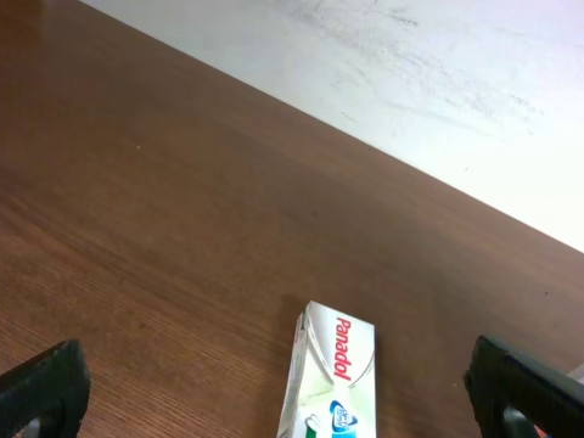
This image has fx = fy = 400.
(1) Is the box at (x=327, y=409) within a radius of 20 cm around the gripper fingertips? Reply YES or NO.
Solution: YES
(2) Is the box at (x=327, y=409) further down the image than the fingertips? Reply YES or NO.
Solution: YES
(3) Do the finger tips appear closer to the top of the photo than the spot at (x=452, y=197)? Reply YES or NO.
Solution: NO
